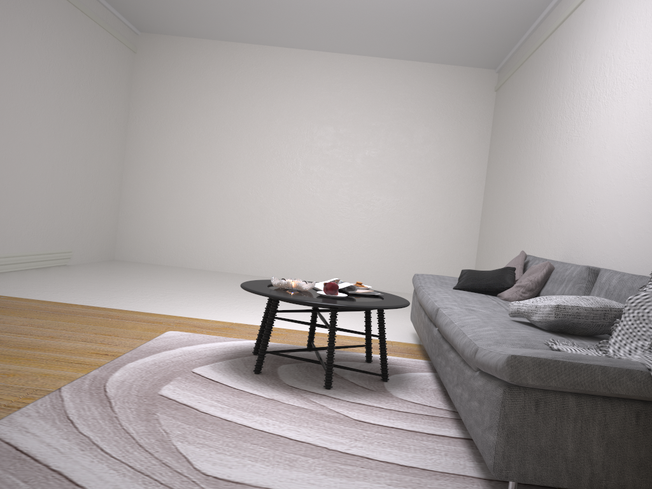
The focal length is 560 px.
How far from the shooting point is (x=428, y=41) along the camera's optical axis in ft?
22.9

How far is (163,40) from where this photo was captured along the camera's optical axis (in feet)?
25.9

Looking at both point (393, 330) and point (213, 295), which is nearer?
point (393, 330)

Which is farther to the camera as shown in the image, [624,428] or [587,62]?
[587,62]

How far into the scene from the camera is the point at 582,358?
168 cm

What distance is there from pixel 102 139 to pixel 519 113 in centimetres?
517

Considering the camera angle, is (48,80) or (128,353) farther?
(48,80)

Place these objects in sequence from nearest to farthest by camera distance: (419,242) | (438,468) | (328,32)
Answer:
(438,468), (328,32), (419,242)

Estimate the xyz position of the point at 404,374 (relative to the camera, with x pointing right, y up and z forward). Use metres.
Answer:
(0.32, -0.74, 3.24)

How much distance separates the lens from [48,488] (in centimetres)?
154

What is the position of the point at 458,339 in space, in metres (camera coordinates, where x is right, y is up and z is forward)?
(0.47, -0.40, 2.39)

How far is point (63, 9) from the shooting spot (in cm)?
605

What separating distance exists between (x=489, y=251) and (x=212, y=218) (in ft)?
12.5

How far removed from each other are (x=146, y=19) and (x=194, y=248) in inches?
121

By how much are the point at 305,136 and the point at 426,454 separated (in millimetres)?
6300

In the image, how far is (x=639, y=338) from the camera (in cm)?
206

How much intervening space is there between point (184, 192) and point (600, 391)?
7.11 meters

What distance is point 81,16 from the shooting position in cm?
641

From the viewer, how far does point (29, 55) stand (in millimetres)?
5552

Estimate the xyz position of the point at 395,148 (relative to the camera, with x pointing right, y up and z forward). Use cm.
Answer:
(65, 135, 787)

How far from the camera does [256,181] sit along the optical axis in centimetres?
792

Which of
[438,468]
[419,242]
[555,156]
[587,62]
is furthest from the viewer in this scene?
[419,242]

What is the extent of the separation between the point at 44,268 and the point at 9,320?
299 centimetres
